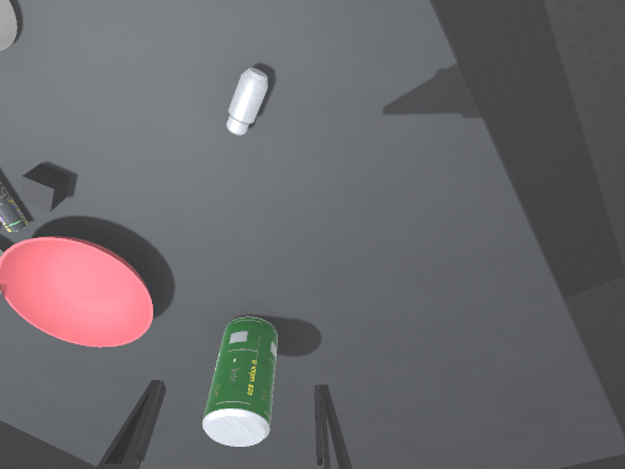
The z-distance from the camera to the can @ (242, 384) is 36.3 cm.
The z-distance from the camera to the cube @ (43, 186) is 31.0 cm.
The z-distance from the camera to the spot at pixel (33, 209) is 35.3 cm.
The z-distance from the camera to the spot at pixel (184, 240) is 37.6 cm.
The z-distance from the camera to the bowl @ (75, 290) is 41.0 cm.
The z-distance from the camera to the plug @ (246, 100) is 27.6 cm.
